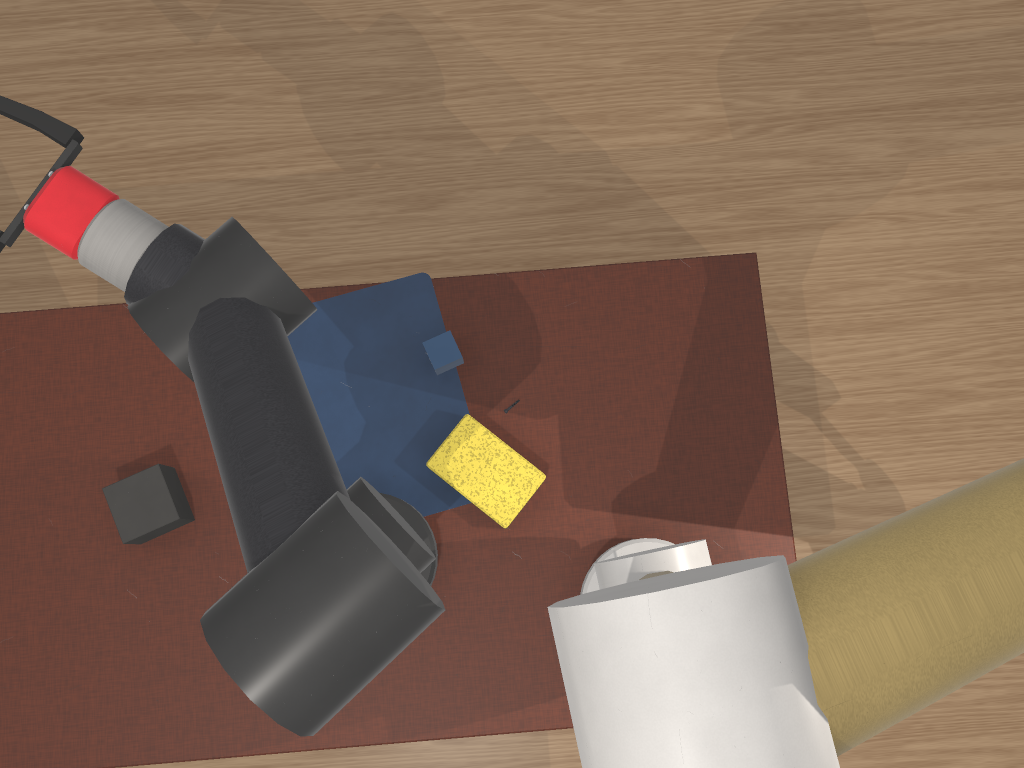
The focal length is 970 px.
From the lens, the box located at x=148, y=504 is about 39.9 inches away.
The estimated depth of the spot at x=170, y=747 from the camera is 40.2 inches.
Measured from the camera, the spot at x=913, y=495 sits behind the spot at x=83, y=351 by 23.4 inches.
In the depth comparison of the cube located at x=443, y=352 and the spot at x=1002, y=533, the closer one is the spot at x=1002, y=533.
